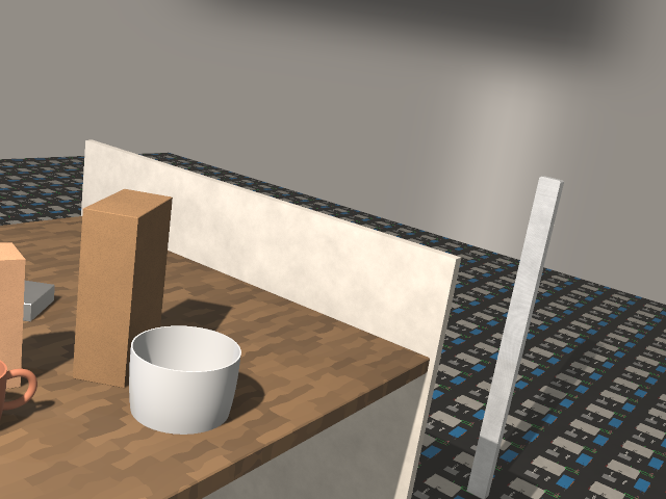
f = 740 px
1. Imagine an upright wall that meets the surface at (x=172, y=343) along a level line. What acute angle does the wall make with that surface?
1 degree
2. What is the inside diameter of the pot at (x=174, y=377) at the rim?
13.9 cm
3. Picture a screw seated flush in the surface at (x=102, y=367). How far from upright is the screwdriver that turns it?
90 degrees
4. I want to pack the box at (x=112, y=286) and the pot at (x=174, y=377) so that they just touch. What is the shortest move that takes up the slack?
2.1 cm
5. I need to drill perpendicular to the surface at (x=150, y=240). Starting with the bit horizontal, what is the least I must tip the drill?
0 degrees
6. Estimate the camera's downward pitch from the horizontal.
16 degrees
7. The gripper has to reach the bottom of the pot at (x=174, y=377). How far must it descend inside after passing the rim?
8.7 cm
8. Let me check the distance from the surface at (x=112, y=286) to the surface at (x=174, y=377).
16.8 cm
